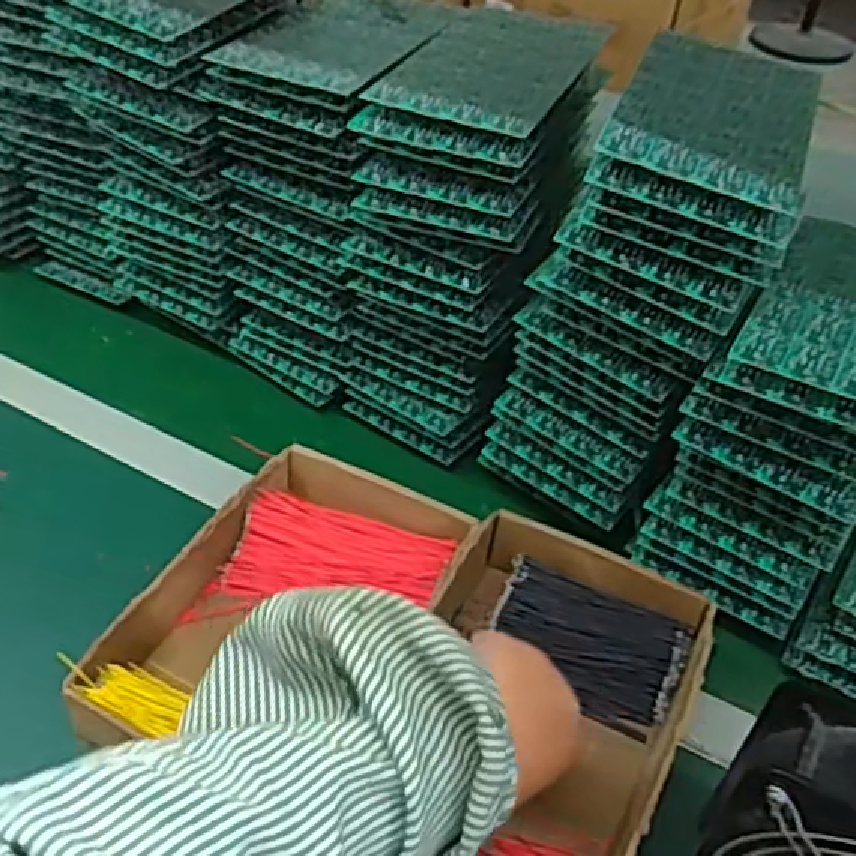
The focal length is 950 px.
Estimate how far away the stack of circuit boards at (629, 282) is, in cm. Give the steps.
Edges: (761, 58), (540, 500)
Actual size ≈ 31.7 cm
Apparent size = sqrt((761 - 540)^2 + (500 - 58)^2) = 494 px
Distance from the camera = focal length * actual size / apparent size = 950 * 31.7 / 494 = 61.0 cm
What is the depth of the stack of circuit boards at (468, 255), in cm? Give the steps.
Edges: (499, 8), (395, 441)
Actual size ≈ 31.9 cm
Apparent size = sqrt((499 - 395)^2 + (441 - 8)^2) = 445 px
Distance from the camera = focal length * actual size / apparent size = 950 * 31.9 / 445 = 68.1 cm
